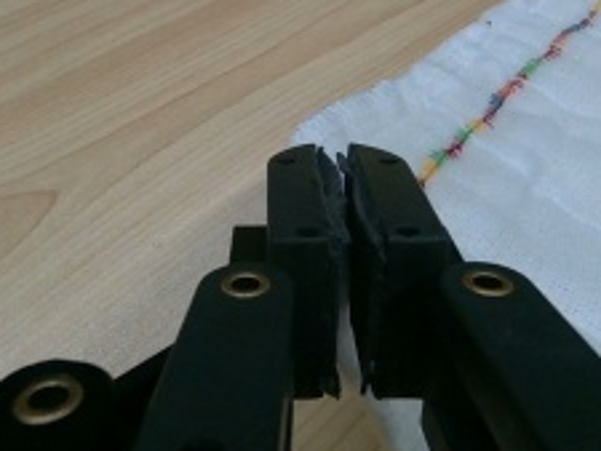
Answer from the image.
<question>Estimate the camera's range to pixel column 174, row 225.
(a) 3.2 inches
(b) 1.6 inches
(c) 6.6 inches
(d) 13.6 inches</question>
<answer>(c) 6.6 inches</answer>
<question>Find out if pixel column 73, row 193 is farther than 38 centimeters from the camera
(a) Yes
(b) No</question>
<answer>(b) No</answer>
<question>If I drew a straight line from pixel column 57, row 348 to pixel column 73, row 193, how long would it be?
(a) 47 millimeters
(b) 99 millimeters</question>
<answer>(a) 47 millimeters</answer>
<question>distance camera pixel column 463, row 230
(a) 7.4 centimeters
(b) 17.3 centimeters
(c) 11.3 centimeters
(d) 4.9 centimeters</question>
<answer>(b) 17.3 centimeters</answer>
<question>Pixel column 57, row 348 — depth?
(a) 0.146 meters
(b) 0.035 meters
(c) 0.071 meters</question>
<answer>(a) 0.146 meters</answer>
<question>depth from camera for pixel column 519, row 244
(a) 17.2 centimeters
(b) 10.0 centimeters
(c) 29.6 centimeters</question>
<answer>(a) 17.2 centimeters</answer>
